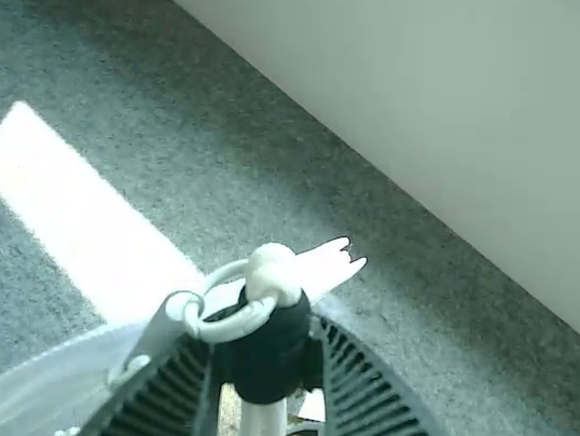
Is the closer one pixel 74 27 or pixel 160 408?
pixel 160 408

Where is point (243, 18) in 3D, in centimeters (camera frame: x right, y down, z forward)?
(-4.6, -19.5, 48.6)

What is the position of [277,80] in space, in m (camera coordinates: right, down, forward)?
(-0.012, -0.139, 0.495)

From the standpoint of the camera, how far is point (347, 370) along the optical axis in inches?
4.05

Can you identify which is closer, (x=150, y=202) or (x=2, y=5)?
(x=150, y=202)

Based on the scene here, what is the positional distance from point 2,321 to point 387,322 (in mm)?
262

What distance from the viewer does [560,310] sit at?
1.362 feet

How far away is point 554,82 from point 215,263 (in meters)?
0.27

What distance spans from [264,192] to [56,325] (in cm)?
18.6

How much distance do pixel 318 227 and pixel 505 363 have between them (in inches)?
7.16

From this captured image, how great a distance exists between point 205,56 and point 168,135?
0.385ft

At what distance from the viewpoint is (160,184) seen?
39.1 centimetres

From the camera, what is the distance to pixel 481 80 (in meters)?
0.36

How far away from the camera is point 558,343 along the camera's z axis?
0.40 m

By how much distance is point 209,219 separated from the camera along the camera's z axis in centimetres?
38.3

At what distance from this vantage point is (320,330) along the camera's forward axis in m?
0.12

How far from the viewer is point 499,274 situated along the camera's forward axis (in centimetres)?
42.8

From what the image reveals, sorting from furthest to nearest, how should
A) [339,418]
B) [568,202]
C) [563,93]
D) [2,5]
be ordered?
[2,5] → [568,202] → [563,93] → [339,418]

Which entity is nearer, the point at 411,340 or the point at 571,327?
the point at 411,340

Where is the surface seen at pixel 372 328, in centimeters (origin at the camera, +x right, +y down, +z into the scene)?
(6.2, 8.4, 36.4)

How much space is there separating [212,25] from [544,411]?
0.47 metres

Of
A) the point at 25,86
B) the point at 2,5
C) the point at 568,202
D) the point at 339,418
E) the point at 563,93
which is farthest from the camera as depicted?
the point at 2,5

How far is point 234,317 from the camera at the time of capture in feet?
0.37
